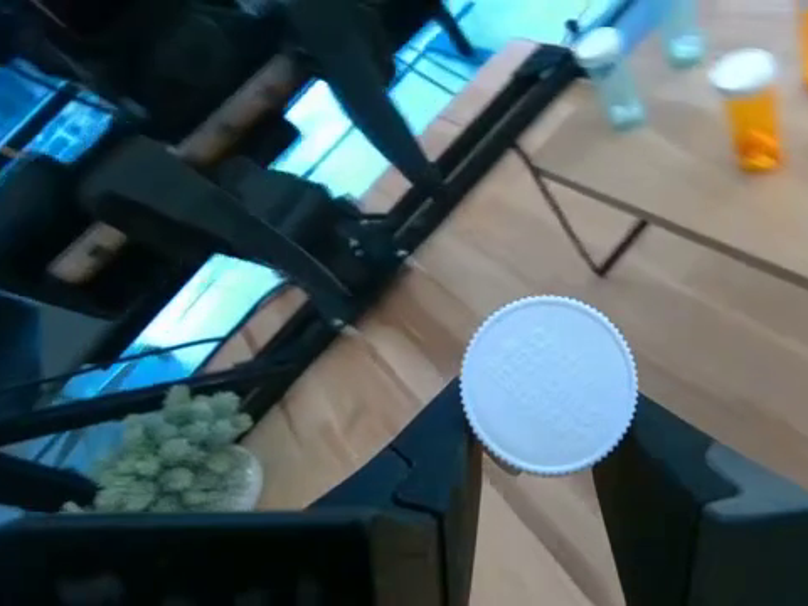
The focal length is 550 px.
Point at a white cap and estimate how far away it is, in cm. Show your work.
Pixel: (549, 371)
Edges: (548, 297), (548, 473)
Apparent span = 473 - 297 = 176 px
Real span ≈ 2.5 cm
Depth = focal length · real span / apparent span = 550 · 2.5 / 176 = 7.8 cm
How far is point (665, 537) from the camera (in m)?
0.068
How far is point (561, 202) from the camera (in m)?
0.577
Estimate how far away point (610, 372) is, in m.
0.078
